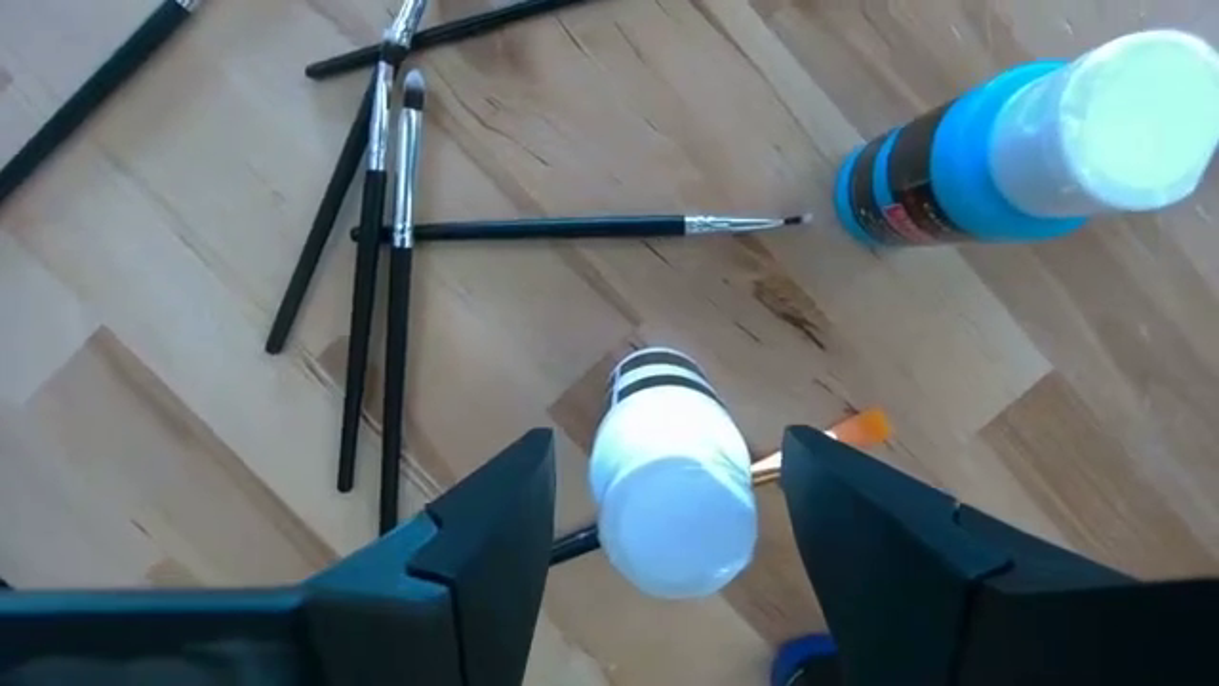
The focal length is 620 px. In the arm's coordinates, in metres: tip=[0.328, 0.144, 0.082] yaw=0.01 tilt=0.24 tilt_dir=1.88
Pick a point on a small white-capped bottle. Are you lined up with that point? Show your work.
Small white-capped bottle: at (663, 484)
Where the gripper would land: (681, 447)
Error right in the picture ≈ -0.003 m
Error up in the picture ≈ -0.004 m
Picture right, in the arm's axes = (cos(yaw), sin(yaw)) = (cos(0.01), sin(0.01)) = (1.000, 0.010)
Picture up, in the arm's axes = (-sin(yaw), cos(yaw)) = (-0.010, 1.000)
Move = error right × picture right + error up × picture up = -0.003 × (1.000, 0.010) + (-0.004) × (-0.010, 1.000) = (-0.003, -0.004) m
Goal = tip + move = (0.328, 0.144) + (-0.003, -0.004) = (0.325, 0.140) m
Distance to move = √((-0.003)² + (-0.004)²) = 0.005 m
Lined up (within 0.02 m)? 0.005 < 0.02, so yes
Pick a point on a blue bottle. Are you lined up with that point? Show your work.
Blue bottle: at (953, 172)
Where the gripper would land: (681, 447)
Error right in the picture ≈ 0.056 m
Error up in the picture ≈ 0.050 m
Picture right, in the arm's axes = (cos(yaw), sin(yaw)) = (cos(0.01), sin(0.01)) = (1.000, 0.010)
Picture up, in the arm's axes = (-sin(yaw), cos(yaw)) = (-0.010, 1.000)
Move = error right × picture right + error up × picture up = 0.056 × (1.000, 0.010) + 0.050 × (-0.010, 1.000) = (0.056, 0.051) m
Goal = tip + move = (0.328, 0.144) + (0.056, 0.051) = (0.384, 0.195) m
Distance to move = √(0.056² + 0.051²) = 0.076 m
Lined up (within 0.02 m)? 0.076 ≥ 0.02, so no
